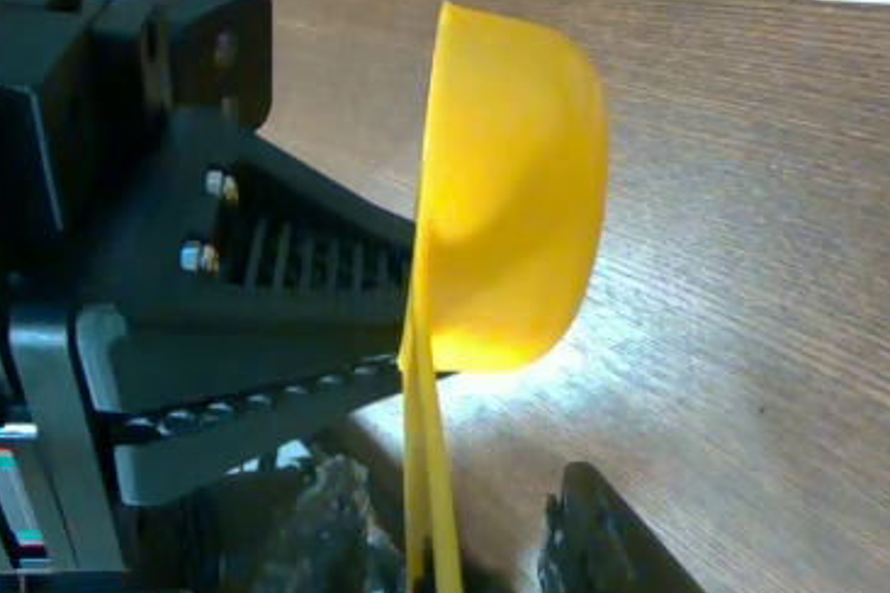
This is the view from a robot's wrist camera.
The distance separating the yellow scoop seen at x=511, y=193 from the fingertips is 5 cm.
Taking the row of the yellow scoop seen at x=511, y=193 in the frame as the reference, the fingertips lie below it.
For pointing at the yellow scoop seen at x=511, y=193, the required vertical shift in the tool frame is up.
